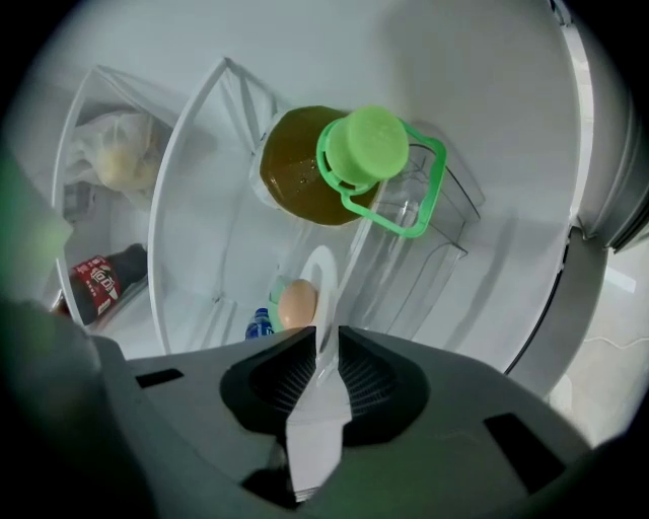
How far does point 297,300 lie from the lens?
14.8cm

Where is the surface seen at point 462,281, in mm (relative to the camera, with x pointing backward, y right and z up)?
(-157, 176, -33)

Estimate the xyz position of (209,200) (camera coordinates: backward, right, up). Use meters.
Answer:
(-0.314, -0.285, 0.137)

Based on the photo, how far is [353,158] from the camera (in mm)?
50

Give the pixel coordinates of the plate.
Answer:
[325,272]

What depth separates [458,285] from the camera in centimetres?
16.0

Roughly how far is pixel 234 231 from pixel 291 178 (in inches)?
13.68

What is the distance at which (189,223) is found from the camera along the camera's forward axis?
12.30 inches

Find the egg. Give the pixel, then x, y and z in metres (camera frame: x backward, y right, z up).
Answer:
(297, 303), at (-0.146, -0.027, -0.047)

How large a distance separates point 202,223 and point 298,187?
0.382m

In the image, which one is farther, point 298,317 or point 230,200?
point 230,200

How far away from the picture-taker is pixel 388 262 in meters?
0.127

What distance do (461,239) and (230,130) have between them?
39.2 cm

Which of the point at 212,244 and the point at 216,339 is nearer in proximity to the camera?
the point at 216,339

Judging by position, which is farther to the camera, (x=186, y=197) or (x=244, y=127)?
(x=186, y=197)

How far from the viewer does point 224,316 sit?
335 mm

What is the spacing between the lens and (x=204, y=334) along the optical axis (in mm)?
263

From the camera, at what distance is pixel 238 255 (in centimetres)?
38.2
